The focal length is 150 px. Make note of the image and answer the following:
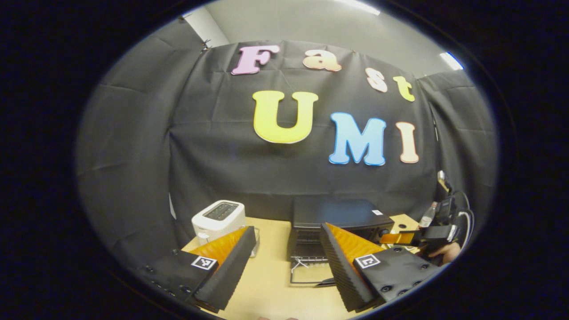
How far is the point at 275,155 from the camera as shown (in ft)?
2.389

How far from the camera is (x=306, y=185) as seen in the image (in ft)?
2.453

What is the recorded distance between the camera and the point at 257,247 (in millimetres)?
456

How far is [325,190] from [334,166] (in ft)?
0.511

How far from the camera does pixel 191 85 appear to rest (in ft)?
2.137

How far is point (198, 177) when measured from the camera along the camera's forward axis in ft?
2.346

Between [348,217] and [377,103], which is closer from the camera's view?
[348,217]

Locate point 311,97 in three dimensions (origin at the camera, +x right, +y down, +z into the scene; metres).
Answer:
(0.149, -0.417, 0.701)

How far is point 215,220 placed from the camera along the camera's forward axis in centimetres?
39.4

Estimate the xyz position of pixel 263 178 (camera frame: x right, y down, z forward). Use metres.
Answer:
(-0.112, 0.087, 0.735)

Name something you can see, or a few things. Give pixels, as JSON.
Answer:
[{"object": "light wood table", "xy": [271, 289]}]

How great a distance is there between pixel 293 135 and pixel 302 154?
0.121 metres

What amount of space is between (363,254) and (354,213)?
1.485 feet

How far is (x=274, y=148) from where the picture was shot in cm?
72.5

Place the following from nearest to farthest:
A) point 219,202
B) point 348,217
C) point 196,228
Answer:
point 196,228 → point 348,217 → point 219,202

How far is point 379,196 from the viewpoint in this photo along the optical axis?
743 millimetres

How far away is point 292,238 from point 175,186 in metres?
0.797

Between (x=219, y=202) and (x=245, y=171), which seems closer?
(x=219, y=202)
